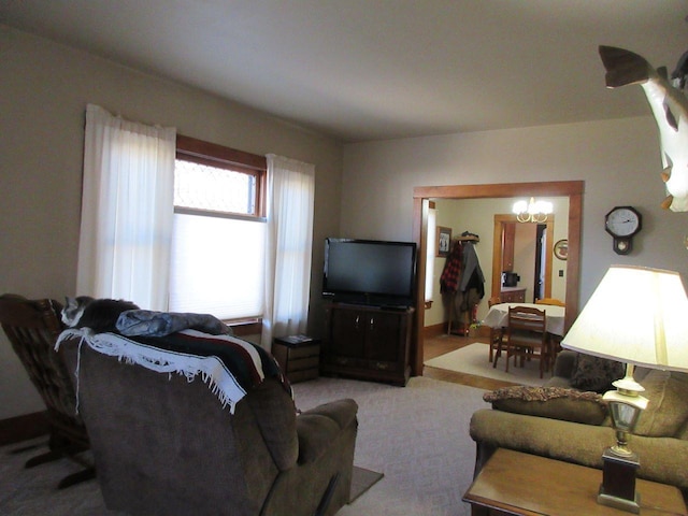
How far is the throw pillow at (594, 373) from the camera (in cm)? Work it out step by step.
Edge pixels: (575, 365), (624, 376)
Actual size ≈ 34.3 cm
Apparent size = sqrt((624 - 575)^2 + (376 - 365)^2) = 50 px
Focal length ≈ 480 px
Distance from the camera = focal length * actual size / apparent size = 480 * 34.3 / 50 = 329.3 cm
